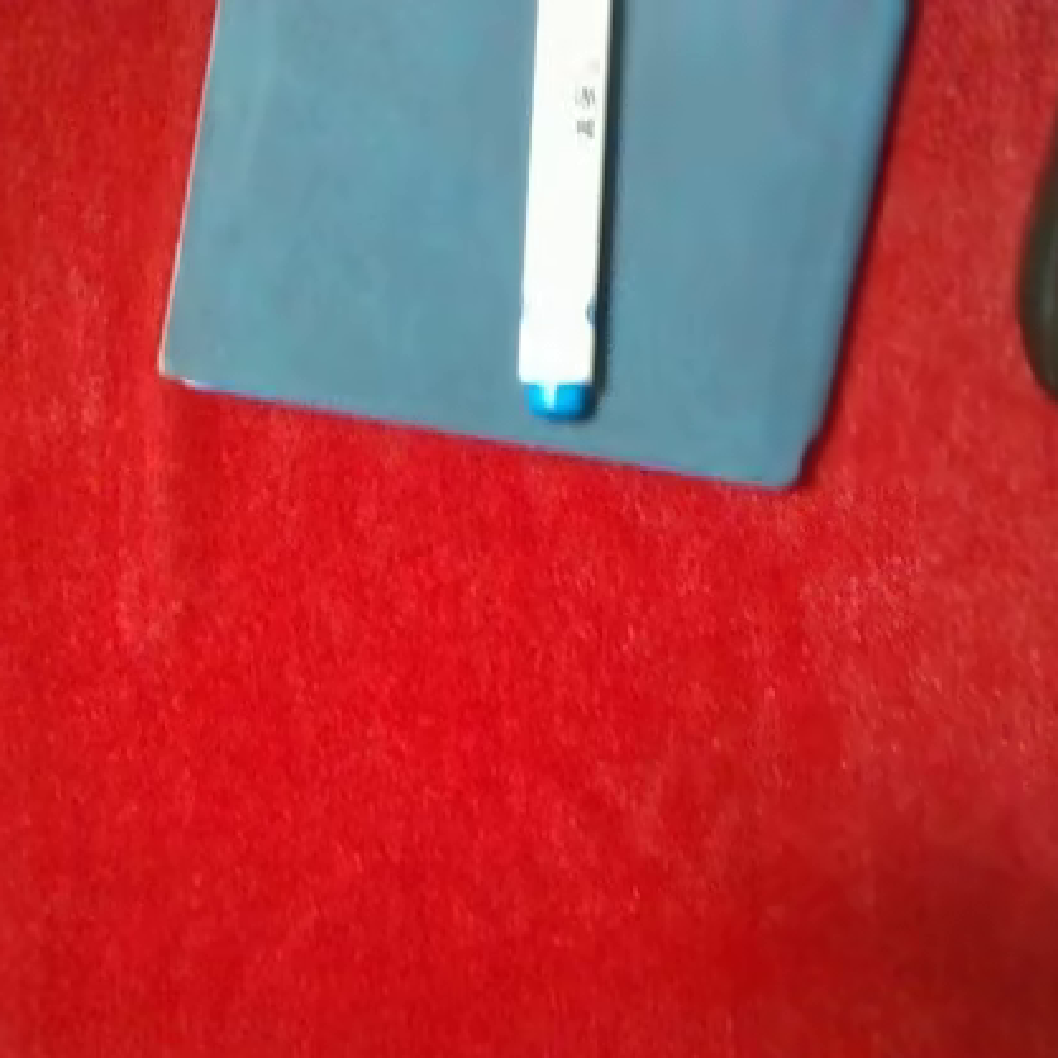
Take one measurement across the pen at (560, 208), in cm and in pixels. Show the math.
Actual span ≈ 1.7 cm
Opposite edges: (526, 207), (602, 211)
Apparent span = sqrt((602 - 526)^2 + (211 - 207)^2) = 76 px
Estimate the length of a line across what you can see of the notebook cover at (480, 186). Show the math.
Actual span ≈ 15.5 cm
Opposite edges: (199, 141), (858, 247)
Apparent span = sqrt((858 - 199)^2 + (247 - 141)^2) = 667 px
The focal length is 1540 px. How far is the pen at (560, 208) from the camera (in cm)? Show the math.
Depth = focal length * actual span / apparent span = 1540 * 1.7 / 76 = 34.4 cm
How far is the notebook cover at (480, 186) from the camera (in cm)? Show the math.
Depth = focal length * actual span / apparent span = 1540 * 15.5 / 667 = 35.8 cm
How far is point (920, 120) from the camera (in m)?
0.368
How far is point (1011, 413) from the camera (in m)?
0.372
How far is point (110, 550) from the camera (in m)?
0.386
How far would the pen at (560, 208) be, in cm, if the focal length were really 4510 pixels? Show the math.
Depth = focal length * actual span / apparent span = 4510 * 1.7 / 76 = 100.9 cm
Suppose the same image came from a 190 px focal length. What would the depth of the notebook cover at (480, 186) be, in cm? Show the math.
Depth = focal length * actual span / apparent span = 190 * 15.5 / 667 = 4.4 cm
